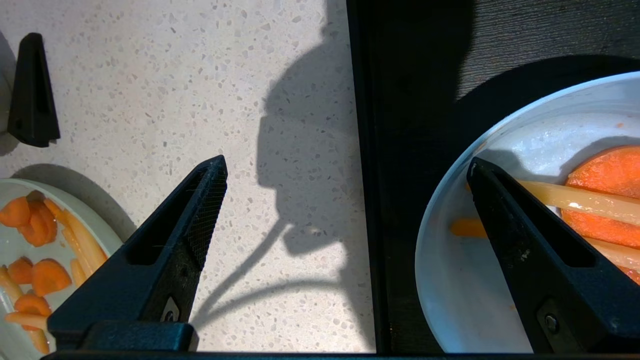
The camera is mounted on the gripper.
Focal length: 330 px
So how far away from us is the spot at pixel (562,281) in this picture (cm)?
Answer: Roughly 7.0 cm
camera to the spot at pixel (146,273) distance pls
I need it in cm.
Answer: Roughly 6.9 cm
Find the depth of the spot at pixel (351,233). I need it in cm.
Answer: Roughly 17.8 cm
